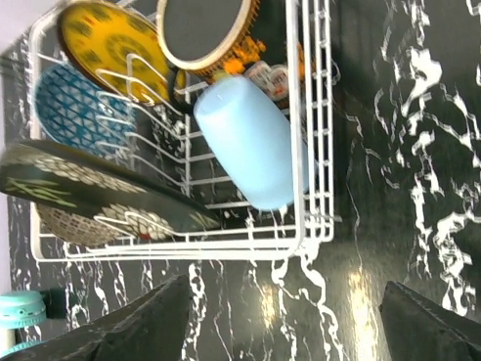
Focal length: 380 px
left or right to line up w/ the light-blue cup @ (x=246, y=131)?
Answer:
My answer: left.
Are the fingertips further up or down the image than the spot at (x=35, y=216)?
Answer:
In the image, the fingertips appear further down.
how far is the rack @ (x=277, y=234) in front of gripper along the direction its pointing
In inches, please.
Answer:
About 7.6 inches along the axis.
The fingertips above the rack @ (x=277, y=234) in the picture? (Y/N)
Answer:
N.
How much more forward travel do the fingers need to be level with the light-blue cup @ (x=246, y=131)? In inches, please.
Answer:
Looks like 7.0 inches.
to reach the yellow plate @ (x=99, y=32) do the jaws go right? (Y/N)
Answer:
N
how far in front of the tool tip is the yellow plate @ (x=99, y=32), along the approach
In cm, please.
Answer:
37.7 centimeters along the approach axis.
